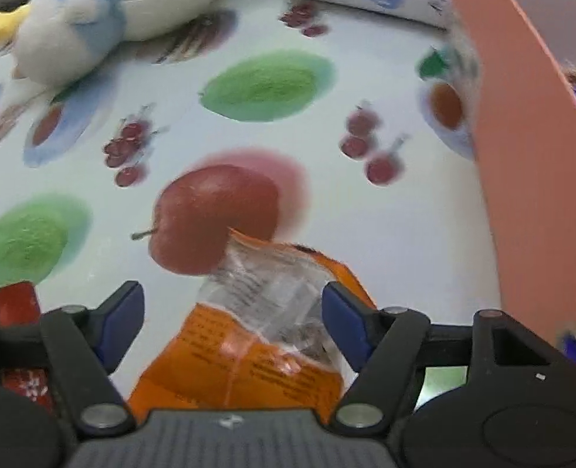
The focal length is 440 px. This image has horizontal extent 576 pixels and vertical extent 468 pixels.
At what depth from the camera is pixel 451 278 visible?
0.221 meters

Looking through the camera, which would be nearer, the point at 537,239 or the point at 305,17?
the point at 537,239

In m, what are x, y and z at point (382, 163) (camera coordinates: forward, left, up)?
(0.272, -0.061, 0.044)

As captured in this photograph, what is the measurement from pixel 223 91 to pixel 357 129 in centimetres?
11.9

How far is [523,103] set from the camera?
162 mm

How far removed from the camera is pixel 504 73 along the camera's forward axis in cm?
18.3

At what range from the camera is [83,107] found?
357 mm

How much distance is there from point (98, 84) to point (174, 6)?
10.6 centimetres

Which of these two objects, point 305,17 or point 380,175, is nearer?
point 380,175

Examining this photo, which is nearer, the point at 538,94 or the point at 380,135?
the point at 538,94

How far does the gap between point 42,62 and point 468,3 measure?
1.163 ft

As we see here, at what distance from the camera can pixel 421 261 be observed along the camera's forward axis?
0.753 ft

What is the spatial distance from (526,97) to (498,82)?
43 mm

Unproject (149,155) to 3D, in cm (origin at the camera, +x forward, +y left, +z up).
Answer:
(30.5, 10.1, 5.7)

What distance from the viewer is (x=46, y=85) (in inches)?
15.39

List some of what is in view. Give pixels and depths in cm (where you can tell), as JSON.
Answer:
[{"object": "orange snack packet", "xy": [261, 340]}, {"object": "orange snack box", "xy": [544, 175], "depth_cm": 14.6}]

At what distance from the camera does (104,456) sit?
0.157ft

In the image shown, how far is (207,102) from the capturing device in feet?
1.090
